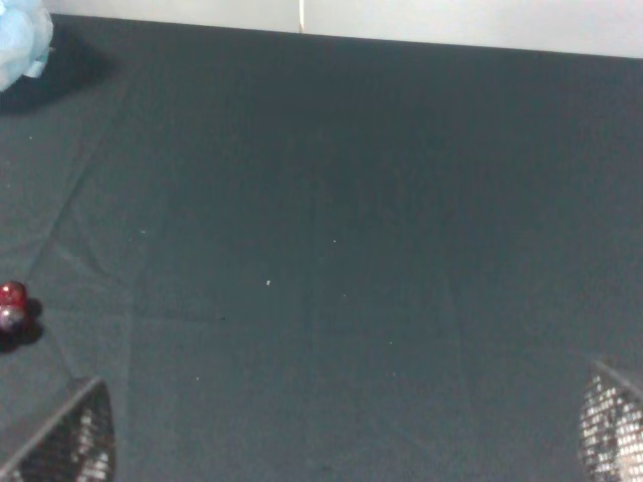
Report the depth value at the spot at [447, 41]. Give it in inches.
~25.5 inches

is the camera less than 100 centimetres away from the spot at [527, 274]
yep

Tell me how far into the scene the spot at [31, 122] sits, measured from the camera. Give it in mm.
~561 millimetres

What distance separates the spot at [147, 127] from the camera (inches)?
~22.0 inches

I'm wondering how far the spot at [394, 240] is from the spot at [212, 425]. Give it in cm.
~19.5 centimetres

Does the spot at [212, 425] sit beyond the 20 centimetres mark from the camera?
yep

